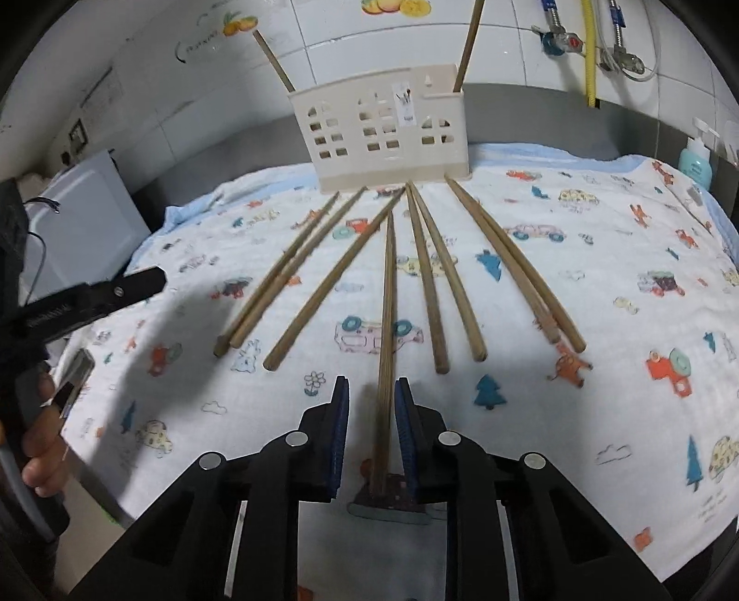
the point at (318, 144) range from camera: 29.2 centimeters
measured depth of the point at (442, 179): 29.8 centimeters
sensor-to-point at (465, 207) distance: 24.5 centimeters
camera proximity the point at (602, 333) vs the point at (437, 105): the point at (602, 333)
